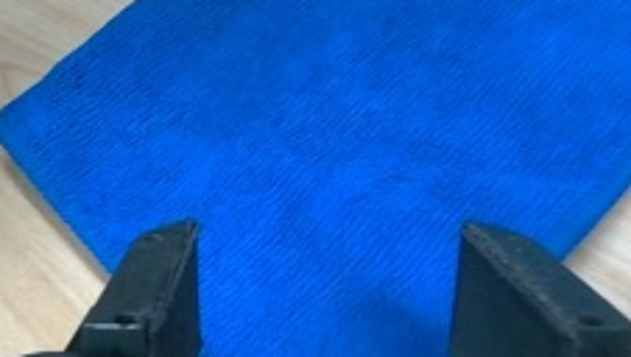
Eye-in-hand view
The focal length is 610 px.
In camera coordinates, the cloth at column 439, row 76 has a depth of 17.5 cm.
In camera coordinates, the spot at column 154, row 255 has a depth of 8.6 cm.
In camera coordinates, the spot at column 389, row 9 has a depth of 19.3 cm.
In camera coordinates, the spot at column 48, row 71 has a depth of 21.4 cm.
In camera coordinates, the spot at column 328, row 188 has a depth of 16.1 cm.
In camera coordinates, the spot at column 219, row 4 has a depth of 20.6 cm.
